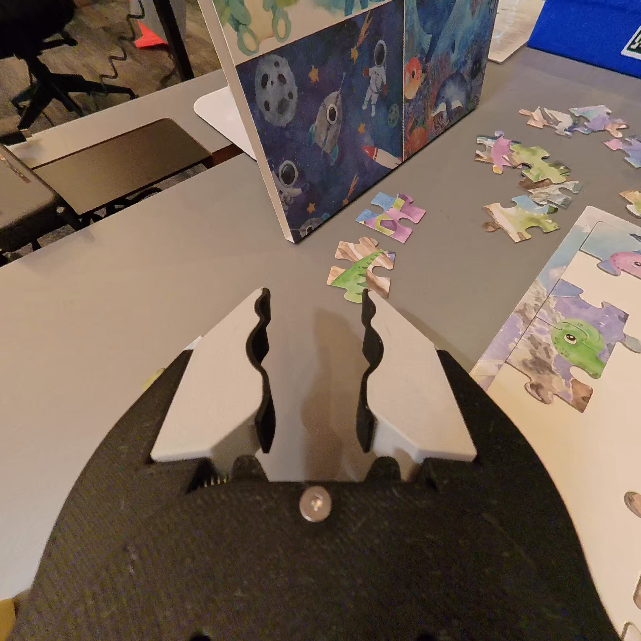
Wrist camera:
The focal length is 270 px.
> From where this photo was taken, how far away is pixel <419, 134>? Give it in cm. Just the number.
26.8
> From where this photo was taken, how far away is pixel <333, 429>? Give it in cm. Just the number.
15.8
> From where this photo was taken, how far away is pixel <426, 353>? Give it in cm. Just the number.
9.2
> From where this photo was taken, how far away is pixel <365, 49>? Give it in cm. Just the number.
18.5
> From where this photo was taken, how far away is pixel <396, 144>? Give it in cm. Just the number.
25.0
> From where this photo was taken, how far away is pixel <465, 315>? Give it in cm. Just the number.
19.2
